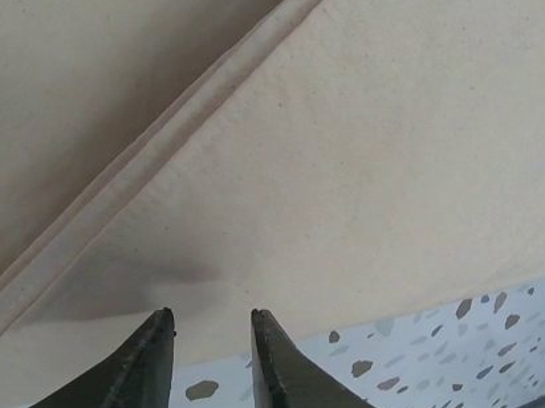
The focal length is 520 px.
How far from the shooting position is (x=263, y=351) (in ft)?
0.35

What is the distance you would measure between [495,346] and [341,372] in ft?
0.55

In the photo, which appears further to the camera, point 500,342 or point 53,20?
point 500,342

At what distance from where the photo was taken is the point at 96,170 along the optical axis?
0.566 feet

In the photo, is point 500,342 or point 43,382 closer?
point 43,382

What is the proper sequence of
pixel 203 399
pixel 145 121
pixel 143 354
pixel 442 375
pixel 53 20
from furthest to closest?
pixel 442 375, pixel 203 399, pixel 145 121, pixel 53 20, pixel 143 354

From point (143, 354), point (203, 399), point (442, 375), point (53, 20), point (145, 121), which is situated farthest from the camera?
point (442, 375)

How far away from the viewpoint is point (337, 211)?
8.07 inches

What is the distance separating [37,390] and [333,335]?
0.16 metres

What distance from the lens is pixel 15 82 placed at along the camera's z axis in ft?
0.49

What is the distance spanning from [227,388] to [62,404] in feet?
0.67

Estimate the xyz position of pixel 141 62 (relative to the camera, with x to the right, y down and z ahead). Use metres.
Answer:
(-0.042, -0.045, 0.164)

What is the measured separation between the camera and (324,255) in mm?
211

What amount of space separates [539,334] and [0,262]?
1.426 ft

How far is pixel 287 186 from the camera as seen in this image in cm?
19.0

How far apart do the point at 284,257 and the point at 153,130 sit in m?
0.07

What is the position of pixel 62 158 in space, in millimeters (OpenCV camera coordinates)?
(-68, -15, 165)

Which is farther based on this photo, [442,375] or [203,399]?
[442,375]

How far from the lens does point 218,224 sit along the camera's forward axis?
0.19m

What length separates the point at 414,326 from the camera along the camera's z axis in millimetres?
334

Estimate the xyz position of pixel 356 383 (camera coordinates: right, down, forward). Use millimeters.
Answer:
(54, 117, 334)

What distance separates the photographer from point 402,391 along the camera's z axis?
0.38m

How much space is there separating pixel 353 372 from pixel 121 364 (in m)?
0.25
